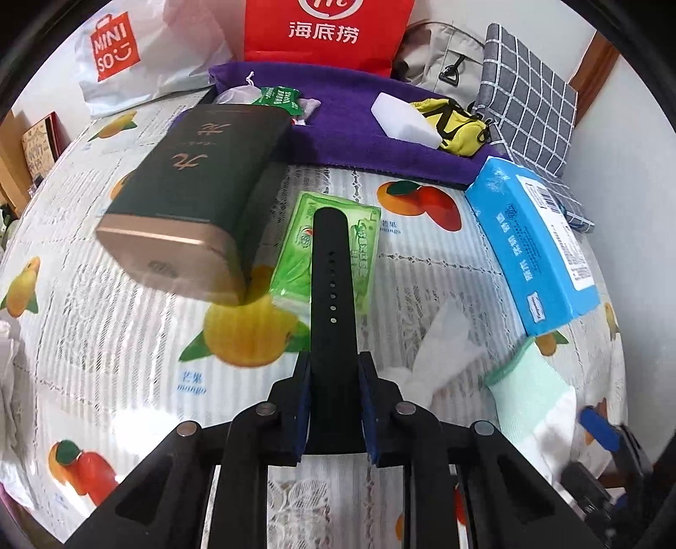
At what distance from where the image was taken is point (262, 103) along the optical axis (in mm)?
202

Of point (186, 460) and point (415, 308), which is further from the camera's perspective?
point (415, 308)

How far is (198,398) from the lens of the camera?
0.385ft

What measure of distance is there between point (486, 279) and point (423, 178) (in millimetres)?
114

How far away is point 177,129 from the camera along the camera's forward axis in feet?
0.380

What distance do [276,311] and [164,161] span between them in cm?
10.7

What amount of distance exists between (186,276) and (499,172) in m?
0.244

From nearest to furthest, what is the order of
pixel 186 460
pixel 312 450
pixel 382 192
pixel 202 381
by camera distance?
pixel 186 460
pixel 312 450
pixel 202 381
pixel 382 192

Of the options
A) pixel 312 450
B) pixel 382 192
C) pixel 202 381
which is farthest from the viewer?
pixel 382 192

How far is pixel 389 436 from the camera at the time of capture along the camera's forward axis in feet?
0.228

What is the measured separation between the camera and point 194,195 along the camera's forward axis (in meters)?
0.096

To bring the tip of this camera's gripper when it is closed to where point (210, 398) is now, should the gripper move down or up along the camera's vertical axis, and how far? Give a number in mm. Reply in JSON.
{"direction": "down", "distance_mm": 21}

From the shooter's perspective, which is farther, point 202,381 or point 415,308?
point 415,308

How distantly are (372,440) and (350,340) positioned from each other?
0.164ft

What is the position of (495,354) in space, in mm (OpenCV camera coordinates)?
(119, 45, 162)

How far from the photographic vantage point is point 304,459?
0.116 metres

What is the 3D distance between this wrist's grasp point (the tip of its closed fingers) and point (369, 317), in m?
0.040

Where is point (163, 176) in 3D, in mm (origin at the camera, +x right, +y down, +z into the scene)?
(-84, -58, 98)

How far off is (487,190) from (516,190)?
0.106ft

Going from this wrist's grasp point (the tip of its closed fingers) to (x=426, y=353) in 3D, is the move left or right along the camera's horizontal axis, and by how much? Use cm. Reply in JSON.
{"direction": "right", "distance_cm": 5.8}

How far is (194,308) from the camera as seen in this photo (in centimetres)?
13.8

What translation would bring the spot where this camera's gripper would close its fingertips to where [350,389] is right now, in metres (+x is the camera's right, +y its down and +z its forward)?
(0.007, 0.006, -0.025)

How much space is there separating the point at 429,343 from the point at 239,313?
4.63 inches

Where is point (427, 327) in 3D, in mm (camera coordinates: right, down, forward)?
(61, 22, 161)

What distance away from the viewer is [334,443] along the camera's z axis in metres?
0.092

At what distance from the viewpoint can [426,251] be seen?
0.188 metres
